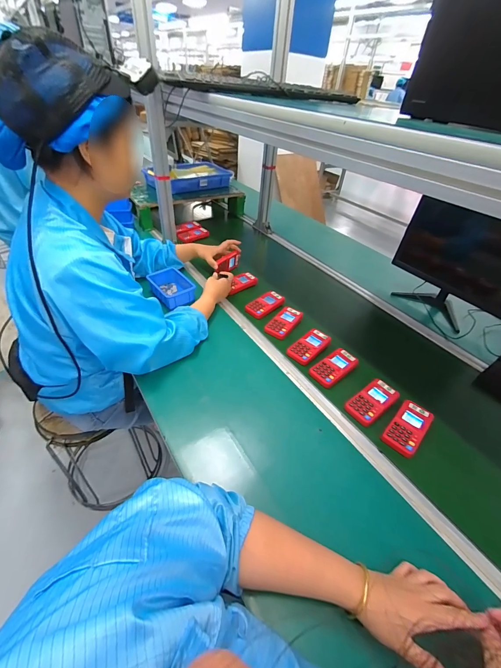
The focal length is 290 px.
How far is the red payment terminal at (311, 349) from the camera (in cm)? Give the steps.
Opposite edges: (293, 360), (324, 333)
Real size ≈ 10.7 cm
Size in the image = √((324 − 293)² + (360 − 333)²) = 41 px
Depth = focal length × real size ÷ size in the image = 290 × 10.7 ÷ 41 = 75.7 cm
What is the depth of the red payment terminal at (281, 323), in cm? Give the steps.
Opposite edges: (270, 336), (296, 310)
Real size ≈ 10.6 cm
Size in the image = √((296 − 270)² + (336 − 310)²) = 37 px
Depth = focal length × real size ÷ size in the image = 290 × 10.6 ÷ 37 = 83.1 cm
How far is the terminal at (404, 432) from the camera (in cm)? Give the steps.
Opposite edges: (421, 407), (394, 450)
Real size ≈ 10.6 cm
Size in the image = √((421 − 394)² + (450 − 407)²) = 51 px
Depth = focal length × real size ÷ size in the image = 290 × 10.6 ÷ 51 = 60.3 cm
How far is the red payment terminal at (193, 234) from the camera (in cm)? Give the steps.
Opposite edges: (178, 240), (208, 231)
Real size ≈ 13.6 cm
Size in the image = √((208 − 178)² + (240 − 231)²) = 31 px
Depth = focal length × real size ÷ size in the image = 290 × 13.6 ÷ 31 = 127.2 cm
